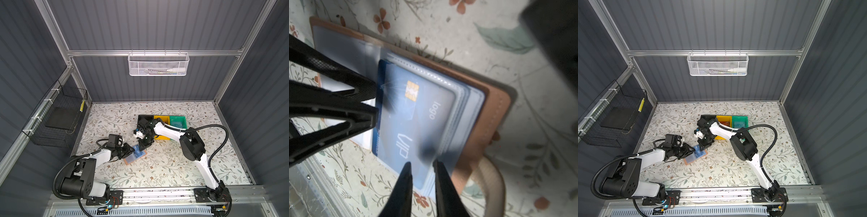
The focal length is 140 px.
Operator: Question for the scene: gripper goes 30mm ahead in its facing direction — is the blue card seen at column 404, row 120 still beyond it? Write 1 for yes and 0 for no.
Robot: 0
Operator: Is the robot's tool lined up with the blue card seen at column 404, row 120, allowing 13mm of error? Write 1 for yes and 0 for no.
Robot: 0
